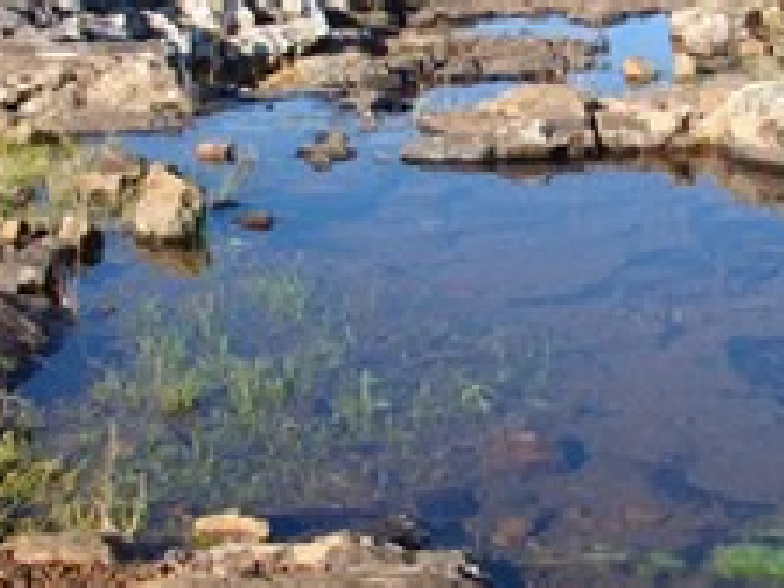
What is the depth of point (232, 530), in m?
5.252
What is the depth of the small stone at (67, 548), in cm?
496.1
